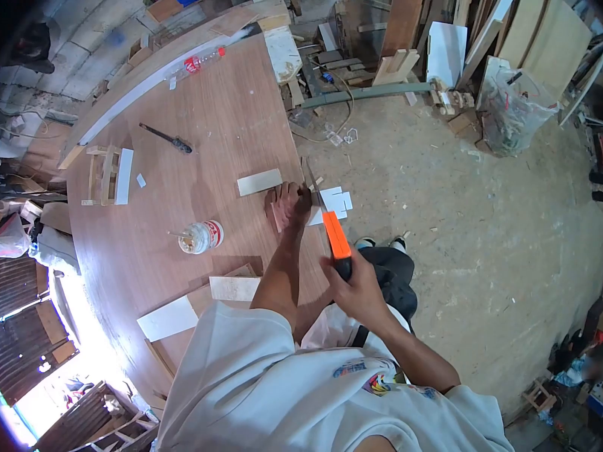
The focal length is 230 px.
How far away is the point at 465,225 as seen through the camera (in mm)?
1292

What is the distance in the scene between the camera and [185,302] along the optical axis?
64.4 centimetres

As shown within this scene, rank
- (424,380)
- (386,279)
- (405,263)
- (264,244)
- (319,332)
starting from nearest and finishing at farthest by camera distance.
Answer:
1. (424,380)
2. (319,332)
3. (386,279)
4. (264,244)
5. (405,263)

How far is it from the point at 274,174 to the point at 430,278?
1260 mm

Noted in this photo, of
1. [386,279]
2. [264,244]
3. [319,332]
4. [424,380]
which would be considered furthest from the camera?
[264,244]

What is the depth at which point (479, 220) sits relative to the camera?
4.162ft

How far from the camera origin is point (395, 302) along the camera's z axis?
0.49 m

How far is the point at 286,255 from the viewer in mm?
437

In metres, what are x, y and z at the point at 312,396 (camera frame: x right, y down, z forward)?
(0.009, 0.172, 0.189)

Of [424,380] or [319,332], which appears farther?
[319,332]

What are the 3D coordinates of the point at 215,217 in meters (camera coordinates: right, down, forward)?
(-0.250, -0.025, 0.641)

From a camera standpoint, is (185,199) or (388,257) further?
(388,257)

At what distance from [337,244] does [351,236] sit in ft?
3.54

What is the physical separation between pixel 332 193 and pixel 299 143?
851 mm

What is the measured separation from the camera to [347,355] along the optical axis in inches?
12.73

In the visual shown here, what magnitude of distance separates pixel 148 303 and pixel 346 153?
1263mm

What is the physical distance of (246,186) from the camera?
0.60 metres

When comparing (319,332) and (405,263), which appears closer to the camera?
(319,332)

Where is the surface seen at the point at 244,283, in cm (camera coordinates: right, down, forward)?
(-15.0, 15.1, 58.7)

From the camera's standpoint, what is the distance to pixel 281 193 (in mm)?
564

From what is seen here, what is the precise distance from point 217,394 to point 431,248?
1466 millimetres

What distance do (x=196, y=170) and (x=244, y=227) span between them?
0.23 metres

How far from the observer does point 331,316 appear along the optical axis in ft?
1.57
